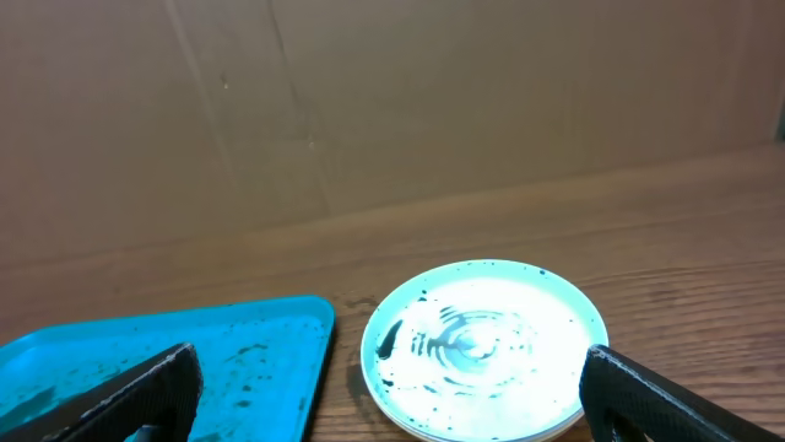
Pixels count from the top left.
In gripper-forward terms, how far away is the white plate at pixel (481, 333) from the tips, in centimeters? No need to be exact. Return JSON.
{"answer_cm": 20}

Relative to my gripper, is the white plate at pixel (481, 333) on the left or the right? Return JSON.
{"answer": "right"}

